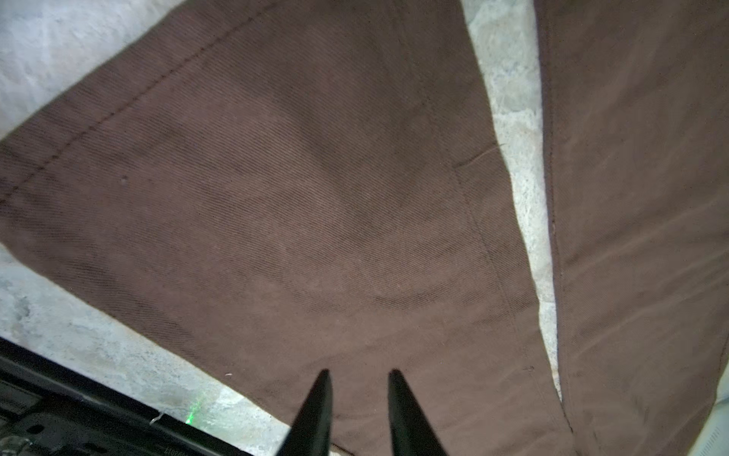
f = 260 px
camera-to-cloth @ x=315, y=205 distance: 139 millimeters
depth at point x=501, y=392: 264 millimeters
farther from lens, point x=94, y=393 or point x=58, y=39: Point x=94, y=393
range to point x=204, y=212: 129 millimeters
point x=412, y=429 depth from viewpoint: 65 millimeters
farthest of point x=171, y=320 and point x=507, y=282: Point x=507, y=282
